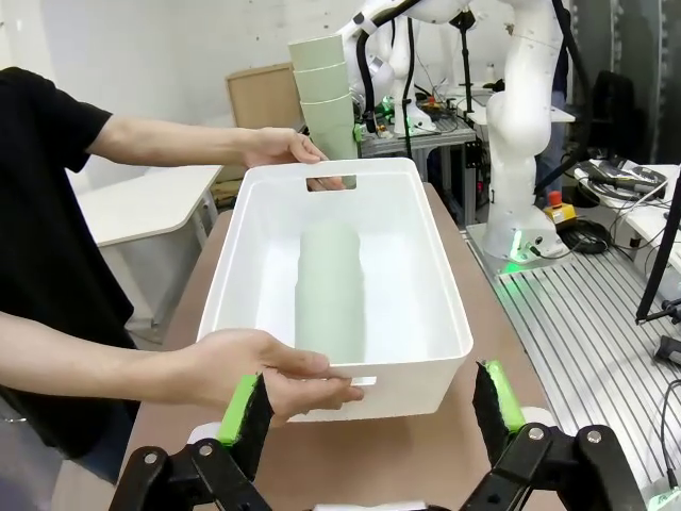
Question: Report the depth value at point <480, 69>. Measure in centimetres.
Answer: 274.0

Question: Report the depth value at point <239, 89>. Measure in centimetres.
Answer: 206.6

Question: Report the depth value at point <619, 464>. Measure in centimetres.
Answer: 6.9

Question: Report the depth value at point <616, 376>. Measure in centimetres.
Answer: 58.9

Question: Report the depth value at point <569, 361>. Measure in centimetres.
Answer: 64.6

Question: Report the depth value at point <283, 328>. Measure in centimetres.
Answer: 43.5

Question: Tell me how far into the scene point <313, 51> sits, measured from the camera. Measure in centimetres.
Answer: 50.8

